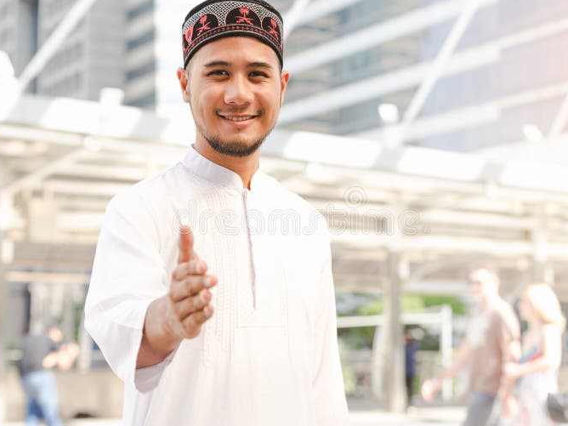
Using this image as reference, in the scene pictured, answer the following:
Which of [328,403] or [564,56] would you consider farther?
[564,56]

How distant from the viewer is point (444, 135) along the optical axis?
7251cm

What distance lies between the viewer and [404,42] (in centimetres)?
7596

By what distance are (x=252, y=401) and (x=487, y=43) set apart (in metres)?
70.1

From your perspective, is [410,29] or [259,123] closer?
[259,123]

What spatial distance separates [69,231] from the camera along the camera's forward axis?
54.0ft

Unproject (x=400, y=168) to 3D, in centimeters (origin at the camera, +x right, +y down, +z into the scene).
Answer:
(146, -56, 1363)

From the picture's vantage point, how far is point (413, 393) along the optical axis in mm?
22297

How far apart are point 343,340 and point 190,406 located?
207 feet

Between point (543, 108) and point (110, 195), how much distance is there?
55.3m

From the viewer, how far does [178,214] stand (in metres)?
2.07

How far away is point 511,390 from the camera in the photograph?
7.14 m

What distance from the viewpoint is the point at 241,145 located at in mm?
2064

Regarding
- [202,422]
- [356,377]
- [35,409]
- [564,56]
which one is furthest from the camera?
[564,56]

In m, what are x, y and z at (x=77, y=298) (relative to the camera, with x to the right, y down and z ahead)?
(-12.12, 5.05, 63.97)

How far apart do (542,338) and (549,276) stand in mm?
15840

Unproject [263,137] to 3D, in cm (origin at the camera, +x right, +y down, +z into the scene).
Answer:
(-4, -15, 208)

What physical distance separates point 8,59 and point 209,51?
894cm

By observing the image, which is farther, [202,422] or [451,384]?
[451,384]

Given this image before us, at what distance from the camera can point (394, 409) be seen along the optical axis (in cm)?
1753

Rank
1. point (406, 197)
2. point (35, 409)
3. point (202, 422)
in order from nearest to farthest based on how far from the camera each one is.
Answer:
point (202, 422) < point (35, 409) < point (406, 197)

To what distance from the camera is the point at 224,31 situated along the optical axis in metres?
2.00

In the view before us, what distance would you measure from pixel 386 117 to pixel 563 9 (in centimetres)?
5474
